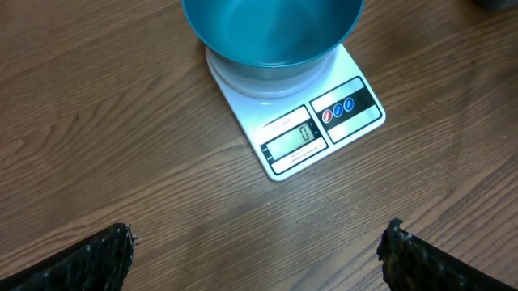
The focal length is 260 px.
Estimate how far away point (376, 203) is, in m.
0.293
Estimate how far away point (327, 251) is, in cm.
28.3
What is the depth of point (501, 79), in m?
0.322
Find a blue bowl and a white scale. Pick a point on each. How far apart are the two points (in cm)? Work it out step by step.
Blue bowl: pixel (269, 33), depth: about 29.4 cm
White scale: pixel (304, 113), depth: about 29.5 cm
Gap across the image: about 9.8 cm
Depth gap = 29.5 - 29.4 = 0.1 cm
Total distance = sqrt(gap across the image^2 + depth gap^2) = sqrt(9.8^2 + 0.1^2) = 9.8 cm
